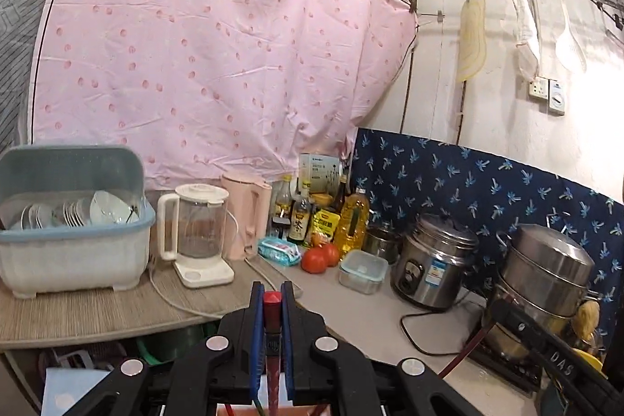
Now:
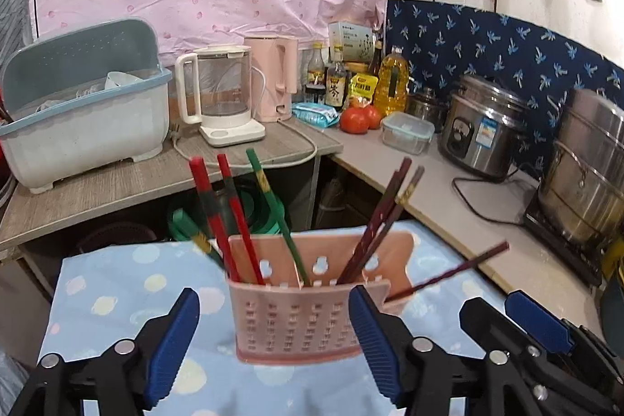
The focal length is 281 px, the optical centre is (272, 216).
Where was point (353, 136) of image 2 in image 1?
[312, 275]
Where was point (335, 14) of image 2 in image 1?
[307, 145]
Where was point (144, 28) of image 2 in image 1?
[132, 158]
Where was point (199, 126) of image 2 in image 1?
[174, 262]
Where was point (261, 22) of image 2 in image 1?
[239, 154]
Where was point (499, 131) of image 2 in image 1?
[448, 270]
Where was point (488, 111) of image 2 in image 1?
[439, 254]
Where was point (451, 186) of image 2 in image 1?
[398, 325]
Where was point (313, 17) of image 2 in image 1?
[286, 149]
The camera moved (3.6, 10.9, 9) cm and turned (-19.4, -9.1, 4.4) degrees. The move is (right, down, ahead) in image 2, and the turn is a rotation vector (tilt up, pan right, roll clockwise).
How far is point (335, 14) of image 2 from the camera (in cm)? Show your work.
In image 1: (307, 145)
Lens distortion: too large to triangulate
Depth by eye ≈ 86.8 cm
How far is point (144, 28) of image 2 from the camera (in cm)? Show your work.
In image 1: (132, 158)
Lens distortion: too large to triangulate
Depth by eye ≈ 47.2 cm
